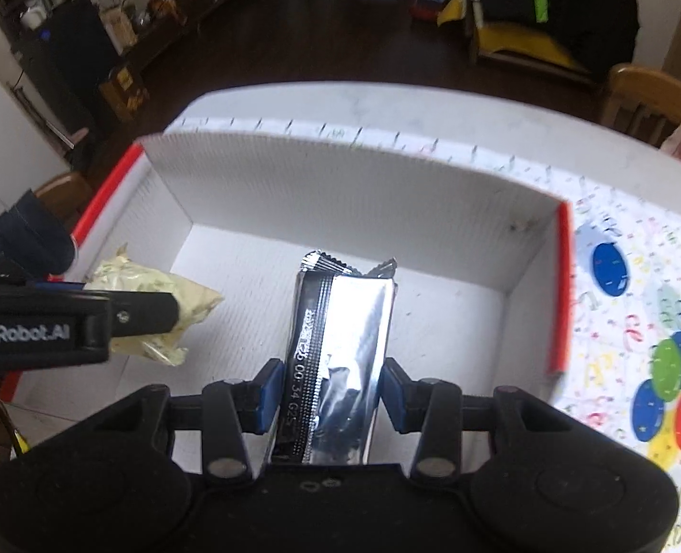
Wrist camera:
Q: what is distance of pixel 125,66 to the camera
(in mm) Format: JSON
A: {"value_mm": 1556}
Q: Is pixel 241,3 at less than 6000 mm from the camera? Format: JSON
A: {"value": true}
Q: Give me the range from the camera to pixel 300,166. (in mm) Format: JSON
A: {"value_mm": 203}
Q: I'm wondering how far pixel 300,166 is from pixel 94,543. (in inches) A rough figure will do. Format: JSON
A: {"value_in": 8}
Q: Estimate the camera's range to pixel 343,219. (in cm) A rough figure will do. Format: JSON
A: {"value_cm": 23}
